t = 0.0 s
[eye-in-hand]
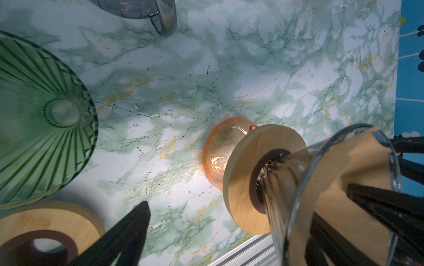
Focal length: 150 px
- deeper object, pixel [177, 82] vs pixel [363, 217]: Pixel [177, 82].
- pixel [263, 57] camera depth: 23.7 cm.
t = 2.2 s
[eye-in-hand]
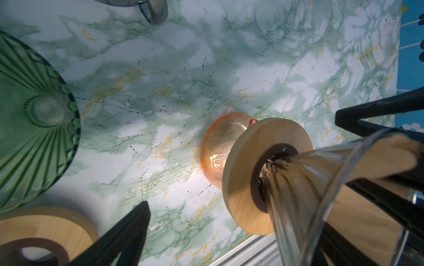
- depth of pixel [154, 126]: 17.9 cm.
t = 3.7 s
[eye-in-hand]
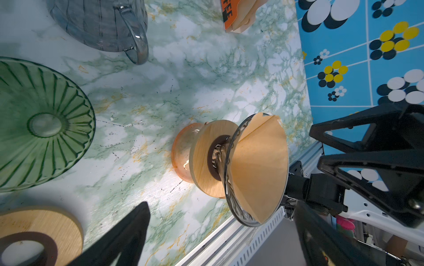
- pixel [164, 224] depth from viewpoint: 25.2 cm.
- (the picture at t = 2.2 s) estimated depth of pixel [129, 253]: 7.9 cm.
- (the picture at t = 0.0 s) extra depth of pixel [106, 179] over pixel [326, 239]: 10.6 cm.
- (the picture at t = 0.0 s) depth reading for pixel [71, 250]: 14.7 cm.
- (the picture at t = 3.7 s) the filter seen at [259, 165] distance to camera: 19.7 cm.
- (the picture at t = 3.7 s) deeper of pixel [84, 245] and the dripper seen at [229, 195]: Pixel [84, 245].
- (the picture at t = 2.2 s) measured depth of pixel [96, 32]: 14.7 cm.
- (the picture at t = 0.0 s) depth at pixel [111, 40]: 16.0 cm.
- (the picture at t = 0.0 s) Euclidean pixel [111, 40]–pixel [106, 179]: 14.6 cm.
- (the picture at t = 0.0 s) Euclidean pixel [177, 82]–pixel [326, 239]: 18.9 cm.
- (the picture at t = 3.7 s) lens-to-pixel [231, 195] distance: 13.0 cm.
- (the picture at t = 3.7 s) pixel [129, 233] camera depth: 7.7 cm.
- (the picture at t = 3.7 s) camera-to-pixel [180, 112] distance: 27.7 cm.
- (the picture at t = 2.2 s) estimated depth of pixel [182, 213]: 20.7 cm.
